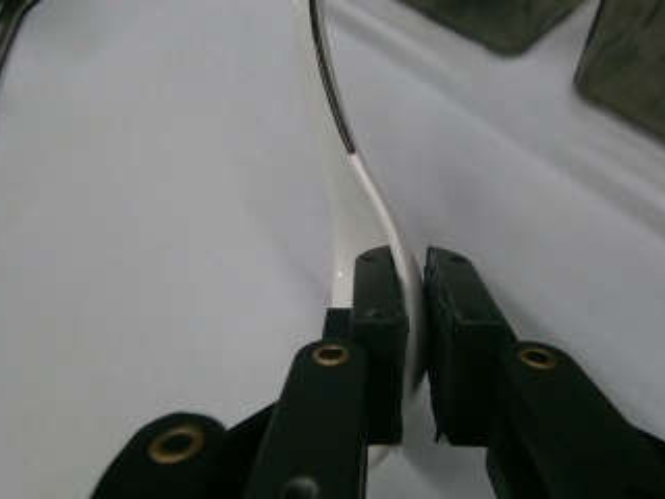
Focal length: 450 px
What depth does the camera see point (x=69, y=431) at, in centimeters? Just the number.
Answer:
14.8
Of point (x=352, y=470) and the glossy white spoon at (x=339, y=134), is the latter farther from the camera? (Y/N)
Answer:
Y
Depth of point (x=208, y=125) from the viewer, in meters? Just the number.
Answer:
0.201
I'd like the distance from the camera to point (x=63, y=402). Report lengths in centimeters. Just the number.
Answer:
15.3
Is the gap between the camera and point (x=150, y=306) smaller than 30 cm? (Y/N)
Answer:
Y
